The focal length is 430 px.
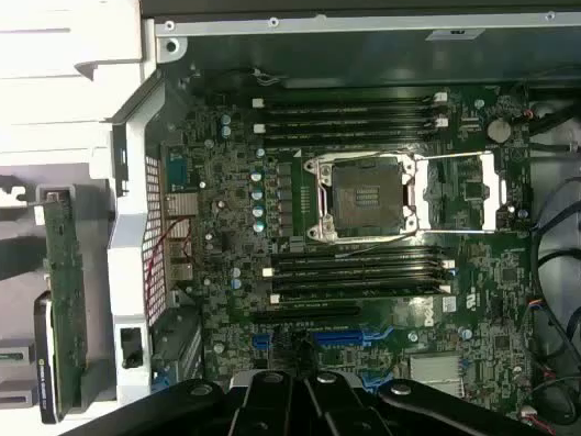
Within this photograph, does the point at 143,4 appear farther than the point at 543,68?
No

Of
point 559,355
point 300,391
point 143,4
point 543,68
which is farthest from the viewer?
point 559,355

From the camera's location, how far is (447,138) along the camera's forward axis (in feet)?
1.201

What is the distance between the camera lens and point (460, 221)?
1.215 ft

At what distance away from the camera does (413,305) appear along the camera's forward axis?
1.218ft

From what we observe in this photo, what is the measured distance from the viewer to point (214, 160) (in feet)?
1.159

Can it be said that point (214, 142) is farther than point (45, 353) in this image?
Yes

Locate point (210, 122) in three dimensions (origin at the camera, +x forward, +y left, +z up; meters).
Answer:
(0.351, 0.066, 0.078)

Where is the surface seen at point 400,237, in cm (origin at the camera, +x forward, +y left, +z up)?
(35.9, -9.0, -1.6)

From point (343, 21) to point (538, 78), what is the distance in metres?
0.229

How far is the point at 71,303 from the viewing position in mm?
315

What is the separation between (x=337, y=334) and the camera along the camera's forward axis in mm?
365

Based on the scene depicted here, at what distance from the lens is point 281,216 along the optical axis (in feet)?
1.166

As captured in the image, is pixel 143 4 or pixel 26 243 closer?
pixel 143 4

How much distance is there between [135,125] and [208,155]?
13.6 cm

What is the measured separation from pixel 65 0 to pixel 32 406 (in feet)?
1.117

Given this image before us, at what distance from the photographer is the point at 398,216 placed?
364mm

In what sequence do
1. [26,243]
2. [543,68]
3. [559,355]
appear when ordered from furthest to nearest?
[559,355] → [26,243] → [543,68]

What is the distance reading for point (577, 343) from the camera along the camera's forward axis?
368 millimetres

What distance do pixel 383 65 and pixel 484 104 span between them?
0.381ft

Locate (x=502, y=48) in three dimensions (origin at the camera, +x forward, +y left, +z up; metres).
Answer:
(0.273, -0.133, 0.106)

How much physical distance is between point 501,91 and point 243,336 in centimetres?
30.0

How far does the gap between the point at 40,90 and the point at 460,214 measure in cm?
37.5
